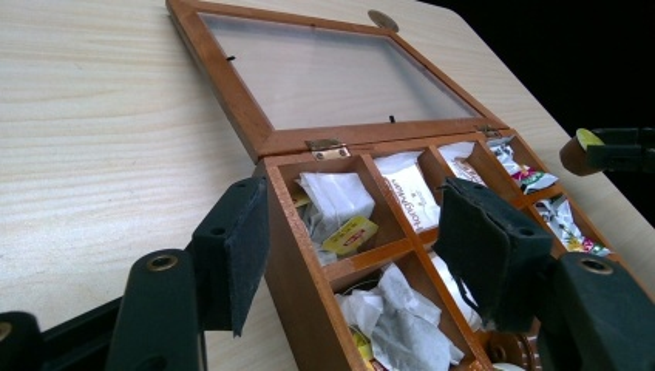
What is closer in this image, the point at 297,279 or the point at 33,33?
the point at 297,279

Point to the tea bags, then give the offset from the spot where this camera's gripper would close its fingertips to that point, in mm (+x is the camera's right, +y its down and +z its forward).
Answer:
[340, 204], offset (-3, 3, 66)

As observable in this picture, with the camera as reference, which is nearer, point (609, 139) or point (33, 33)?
point (33, 33)

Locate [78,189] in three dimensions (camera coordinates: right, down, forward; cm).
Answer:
(-12.9, 0.2, 17.2)

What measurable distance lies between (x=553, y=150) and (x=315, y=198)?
1.398 ft

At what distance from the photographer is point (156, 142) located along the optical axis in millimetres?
207

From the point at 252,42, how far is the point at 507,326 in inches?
11.09

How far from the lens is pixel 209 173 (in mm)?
210

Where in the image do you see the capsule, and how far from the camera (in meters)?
(575,156), 0.355 meters

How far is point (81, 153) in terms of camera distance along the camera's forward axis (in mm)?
184

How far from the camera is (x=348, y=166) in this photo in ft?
0.664

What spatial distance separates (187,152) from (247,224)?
0.499 feet

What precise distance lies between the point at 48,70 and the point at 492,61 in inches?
22.95

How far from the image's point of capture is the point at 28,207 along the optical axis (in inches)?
6.25

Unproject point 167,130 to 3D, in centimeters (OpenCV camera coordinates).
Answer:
(-10.3, -3.5, 21.5)

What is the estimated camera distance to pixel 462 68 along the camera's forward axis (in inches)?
19.06

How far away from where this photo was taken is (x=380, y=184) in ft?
0.640

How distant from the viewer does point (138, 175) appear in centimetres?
19.0

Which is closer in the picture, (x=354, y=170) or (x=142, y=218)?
(x=142, y=218)
